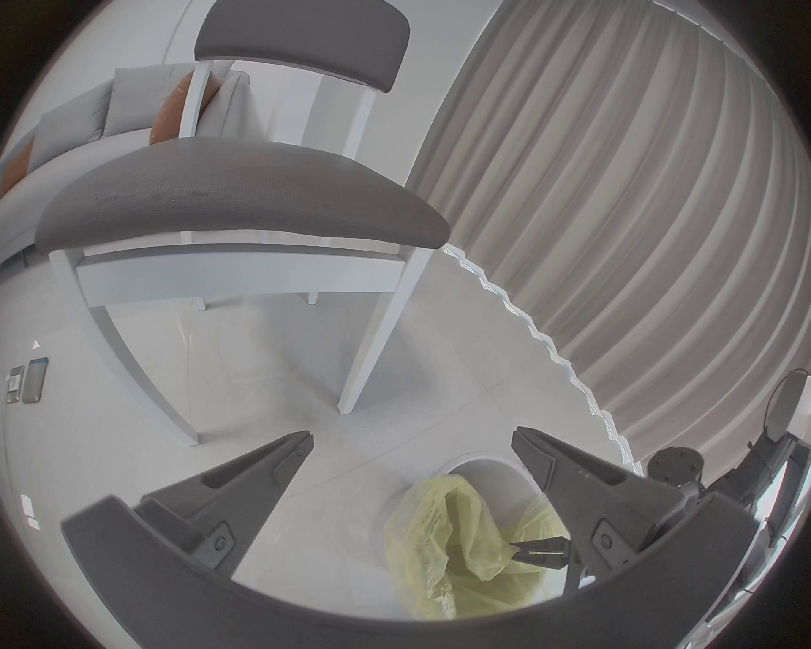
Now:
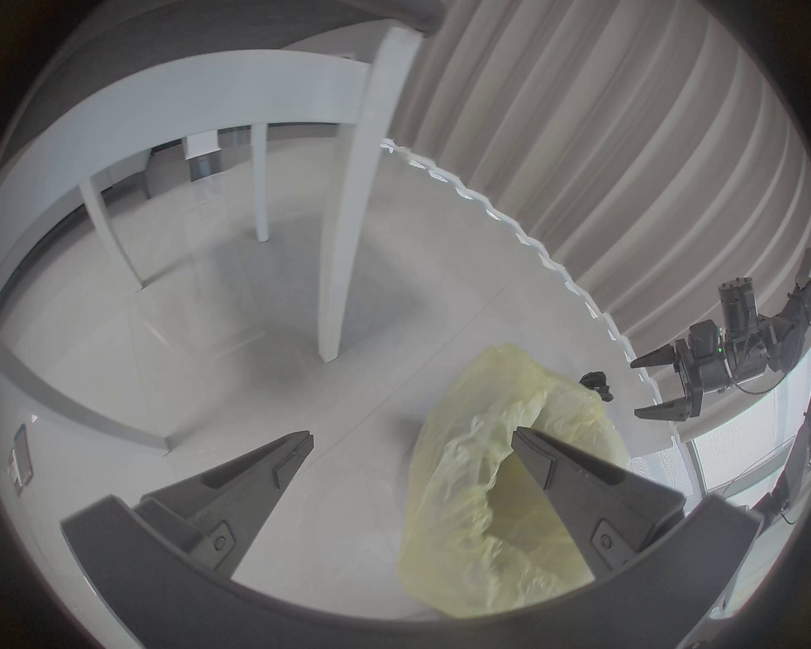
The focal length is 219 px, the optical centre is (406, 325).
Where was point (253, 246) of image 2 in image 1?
[303, 306]
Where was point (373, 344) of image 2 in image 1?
[380, 409]
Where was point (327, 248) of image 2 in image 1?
[364, 343]
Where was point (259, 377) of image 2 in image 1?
[286, 411]
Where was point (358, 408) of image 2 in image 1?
[357, 456]
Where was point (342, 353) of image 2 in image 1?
[354, 411]
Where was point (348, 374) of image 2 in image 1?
[355, 427]
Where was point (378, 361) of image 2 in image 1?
[381, 423]
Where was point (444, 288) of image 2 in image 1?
[449, 373]
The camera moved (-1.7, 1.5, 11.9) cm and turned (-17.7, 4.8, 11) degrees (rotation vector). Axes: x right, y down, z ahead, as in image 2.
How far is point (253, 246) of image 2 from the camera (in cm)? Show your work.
In image 1: (303, 306)
Lens distortion: too large to triangulate
Depth by eye ≈ 46.4 cm
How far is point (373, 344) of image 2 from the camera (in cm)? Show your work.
In image 1: (380, 409)
Lens distortion: small
Corrected for the turn = (380, 409) rotated by (17.7, -4.8, -11) degrees = (373, 343)
Shift in y = 343 - 344 = -1 px, too small to triangulate
Depth by eye ≈ 43.7 cm
